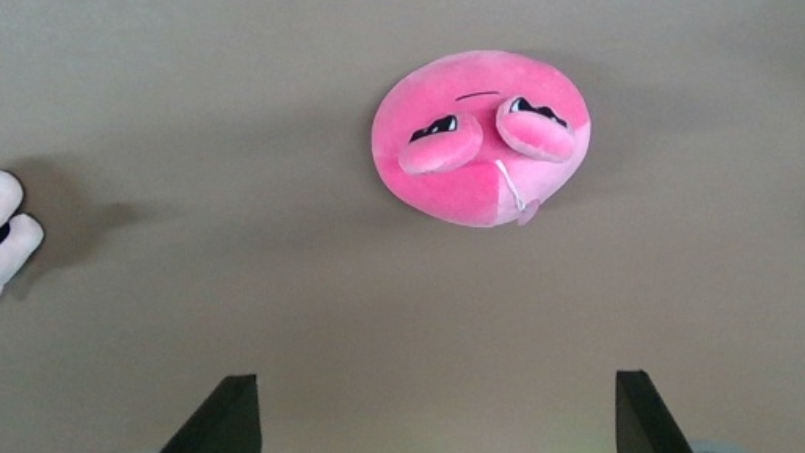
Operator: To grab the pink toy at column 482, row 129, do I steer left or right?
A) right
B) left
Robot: A)
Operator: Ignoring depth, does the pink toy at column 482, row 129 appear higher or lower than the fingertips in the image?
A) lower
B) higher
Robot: B)
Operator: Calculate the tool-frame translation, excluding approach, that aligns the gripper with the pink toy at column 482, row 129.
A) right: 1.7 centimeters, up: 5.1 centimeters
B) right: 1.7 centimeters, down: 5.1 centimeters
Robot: A)
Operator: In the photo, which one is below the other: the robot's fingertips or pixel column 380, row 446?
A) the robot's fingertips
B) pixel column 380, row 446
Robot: B)
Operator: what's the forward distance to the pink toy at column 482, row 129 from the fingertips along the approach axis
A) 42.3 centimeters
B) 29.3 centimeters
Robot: B)
